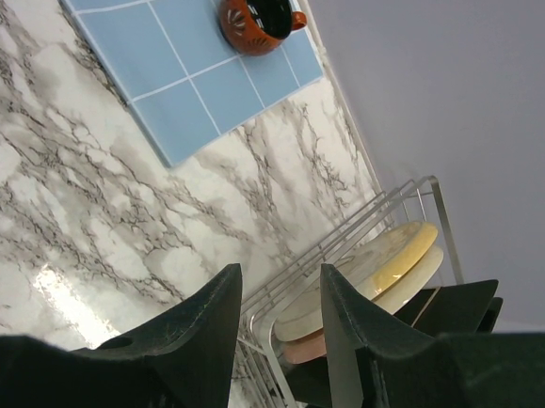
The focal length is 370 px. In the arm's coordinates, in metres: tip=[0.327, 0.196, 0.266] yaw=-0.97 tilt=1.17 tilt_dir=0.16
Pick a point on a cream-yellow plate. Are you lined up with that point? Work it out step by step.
Cream-yellow plate: at (373, 266)
Going straight down, the gripper lands at: (88, 269)
Offset right in the image ≈ 0.192 m
Offset up in the image ≈ 0.001 m
Image right, in the arm's axes = (cos(yaw), sin(yaw)) = (cos(-0.97), sin(-0.97)) = (0.565, -0.825)
Image up, in the arm's axes = (-sin(yaw), cos(yaw)) = (0.825, 0.565)
Move = offset right × image right + offset up × image up = 0.192 × (0.565, -0.825) + 0.001 × (0.825, 0.565) = (0.109, -0.158) m
New position = tip + move = (0.327, 0.196) + (0.109, -0.158) = (0.436, 0.038) m
Length of the move = √(0.109² + (-0.158)²) = 0.192 m
Lined up (within 0.02 m)? 0.192 ≥ 0.02, so no
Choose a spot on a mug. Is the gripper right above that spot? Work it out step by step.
Mug: at (251, 26)
Going straight down, the gripper lands at: (88, 269)
Offset right in the image ≈ 0.130 m
Offset up in the image ≈ 0.261 m
Image right, in the arm's axes = (cos(yaw), sin(yaw)) = (cos(-0.97), sin(-0.97)) = (0.565, -0.825)
Image up, in the arm's axes = (-sin(yaw), cos(yaw)) = (0.825, 0.565)
Move = offset right × image right + offset up × image up = 0.130 × (0.565, -0.825) + 0.261 × (0.825, 0.565) = (0.289, 0.040) m
New position = tip + move = (0.327, 0.196) + (0.289, 0.040) = (0.616, 0.236) m
Length of the move = √(0.289² + 0.040²) = 0.292 m
Lined up (within 0.02 m)? 0.292 ≥ 0.02, so no
